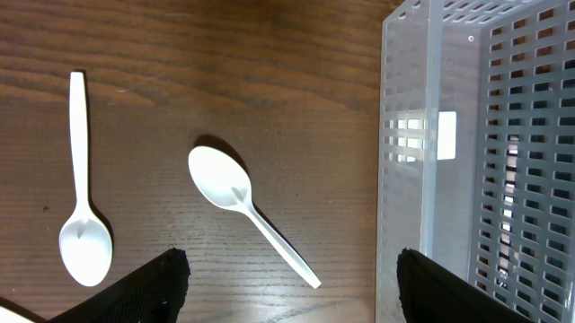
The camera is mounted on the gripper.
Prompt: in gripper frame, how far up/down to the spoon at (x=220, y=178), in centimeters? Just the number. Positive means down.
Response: 4.5

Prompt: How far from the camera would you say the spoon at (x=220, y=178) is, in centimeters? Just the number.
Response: 23.9

